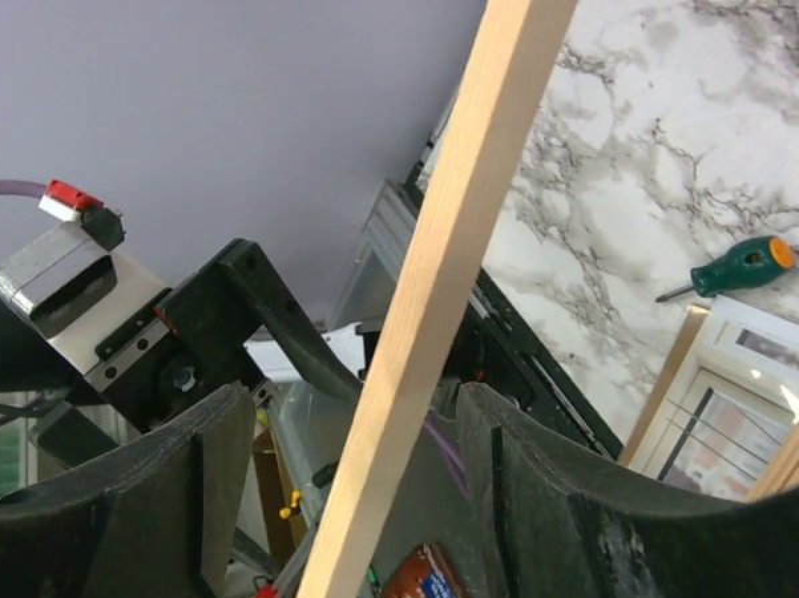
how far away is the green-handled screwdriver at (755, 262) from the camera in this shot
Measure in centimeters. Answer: 34.9 cm
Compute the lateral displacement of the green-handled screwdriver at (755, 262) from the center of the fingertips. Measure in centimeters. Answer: 26.4 cm to the right
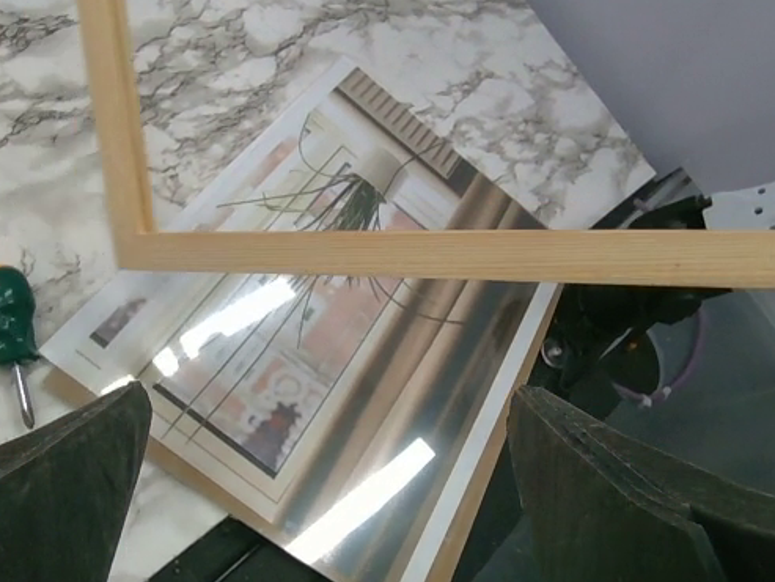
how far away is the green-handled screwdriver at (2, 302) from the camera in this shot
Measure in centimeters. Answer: 35.5 cm
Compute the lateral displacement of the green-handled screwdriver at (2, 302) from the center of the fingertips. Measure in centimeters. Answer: 20.0 cm to the left
